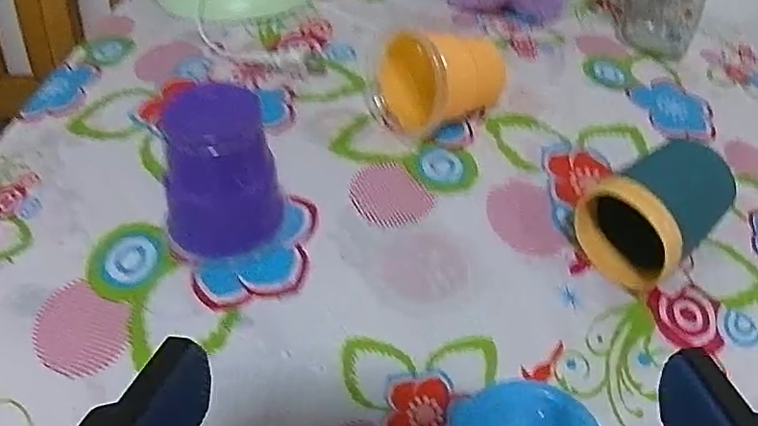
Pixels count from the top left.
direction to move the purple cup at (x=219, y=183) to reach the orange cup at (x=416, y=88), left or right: right
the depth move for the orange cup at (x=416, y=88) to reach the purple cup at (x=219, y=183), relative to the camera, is closer
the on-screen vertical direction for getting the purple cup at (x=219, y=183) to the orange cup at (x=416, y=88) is up
